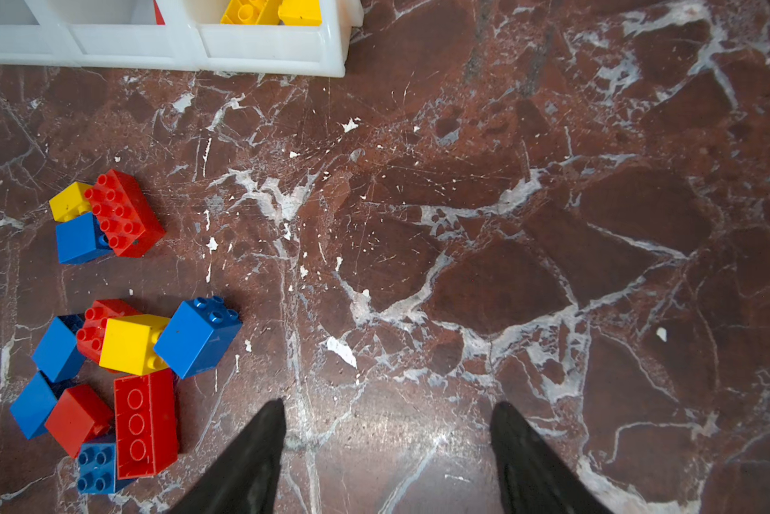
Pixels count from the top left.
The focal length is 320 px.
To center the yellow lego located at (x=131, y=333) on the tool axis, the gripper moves 17.7 centimeters left and 7.2 centimeters down.
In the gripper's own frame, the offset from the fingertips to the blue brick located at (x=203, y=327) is 12.0 centimeters left, 6.2 centimeters down and 10.5 centimeters forward.
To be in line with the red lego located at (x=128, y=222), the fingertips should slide 19.7 centimeters left.
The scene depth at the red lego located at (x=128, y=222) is 24.8 centimeters.
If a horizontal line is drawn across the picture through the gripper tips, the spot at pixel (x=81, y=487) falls below it.
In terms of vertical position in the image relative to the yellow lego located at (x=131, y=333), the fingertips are further down.
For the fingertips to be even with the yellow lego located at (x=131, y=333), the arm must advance 11.1 centimeters.
